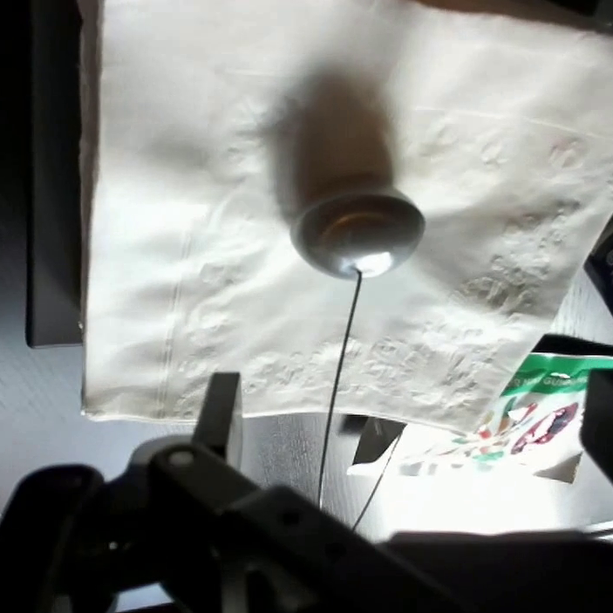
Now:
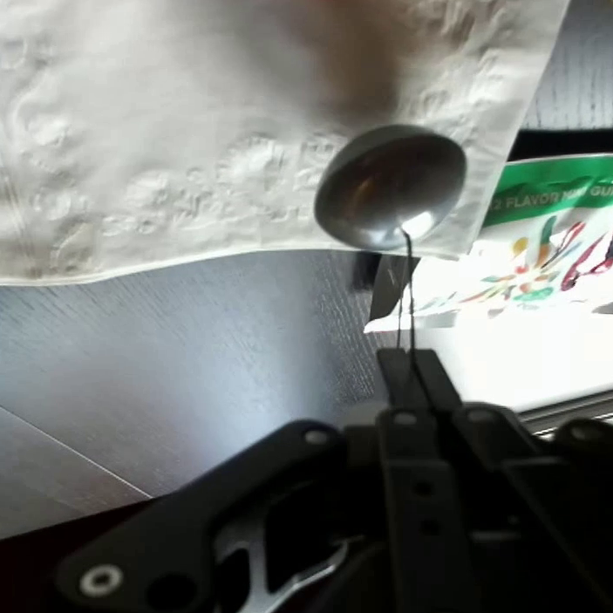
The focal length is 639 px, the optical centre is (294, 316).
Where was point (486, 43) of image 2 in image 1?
[513, 309]
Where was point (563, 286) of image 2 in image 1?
[512, 451]
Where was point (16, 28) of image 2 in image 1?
[223, 262]
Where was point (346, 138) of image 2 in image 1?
[405, 344]
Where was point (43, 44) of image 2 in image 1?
[234, 272]
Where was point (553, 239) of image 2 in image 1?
[511, 414]
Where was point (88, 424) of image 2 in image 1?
hidden
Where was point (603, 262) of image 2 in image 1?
[546, 435]
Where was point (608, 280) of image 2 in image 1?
[547, 449]
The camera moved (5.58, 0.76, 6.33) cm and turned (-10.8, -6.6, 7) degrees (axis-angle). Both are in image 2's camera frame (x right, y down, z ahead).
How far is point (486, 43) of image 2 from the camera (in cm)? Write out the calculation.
Same point in image 1: (513, 309)
Lens distortion: small
Corrected for the turn = (513, 309) rotated by (10.8, 6.6, -7) degrees = (595, 150)
Shift in x = 595 − 486 = 109 px
Pixels from centre = 595 − 294 = 301 px
Depth = (focal length × move right − pixels from centre × move ahead) ÷ shift = (639 × 5.58 − 301 × 6.33) ÷ 109 = (3565.62 − 1905.33) ÷ 109 = 1660.29 ÷ 109 = 15.2 cm
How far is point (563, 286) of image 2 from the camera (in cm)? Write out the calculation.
Same point in image 1: (512, 451)
Lens distortion: small
Corrected for the turn = (512, 451) rotated by (10.8, 6.6, -7) degrees = (601, 299)
Shift in x = 601 − 563 = 38 px
Pixels from centre = 601 − 294 = 307 px
Depth = (focal length × move right − pixels from centre × move ahead) ÷ shift = (639 × 5.58 − 307 × 6.33) ÷ 38 = (3565.62 − 1943.31) ÷ 38 = 1622.31 ÷ 38 = 42.7 cm
